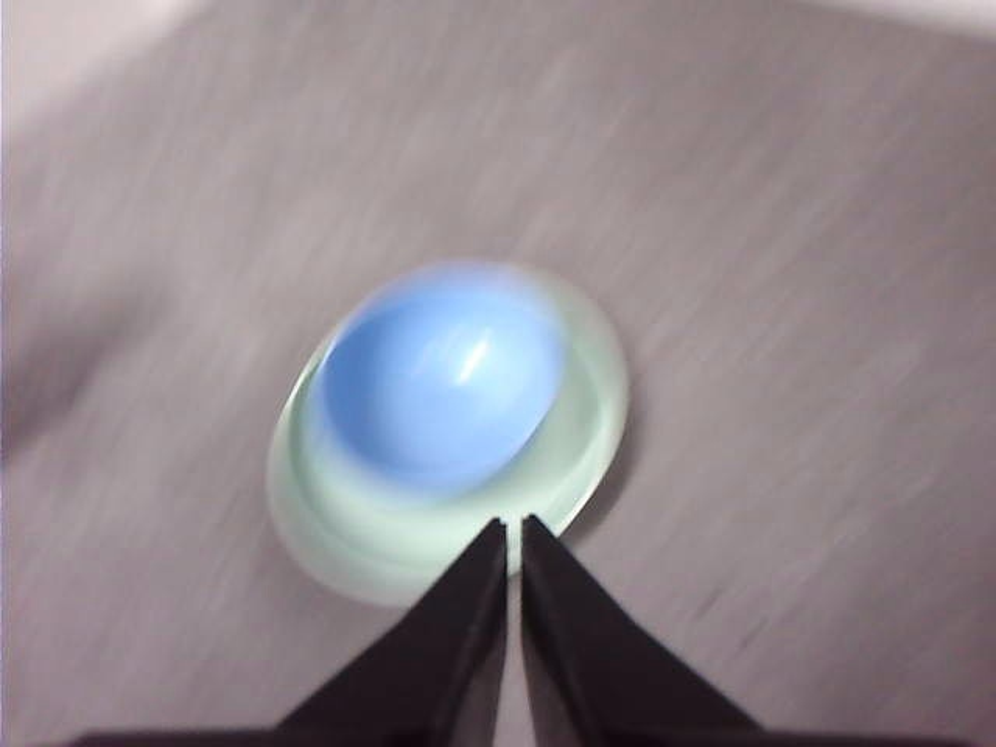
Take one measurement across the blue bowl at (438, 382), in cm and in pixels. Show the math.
Real size: about 12.5 cm
Edges: (358, 311), (533, 433)
Size in pixels = sqrt((533 - 358)^2 + (433 - 311)^2) = 213 px
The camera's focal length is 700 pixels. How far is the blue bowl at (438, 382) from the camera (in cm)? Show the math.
Distance = focal length * real size / size in pixels = 700 * 12.5 / 213 = 41.1 cm
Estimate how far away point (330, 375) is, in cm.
39.4
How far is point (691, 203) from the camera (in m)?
0.516
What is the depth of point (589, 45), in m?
0.641
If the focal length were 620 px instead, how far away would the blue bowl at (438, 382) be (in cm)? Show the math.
Distance = focal length * real size / size in pixels = 620 * 12.5 / 213 = 36.4 cm
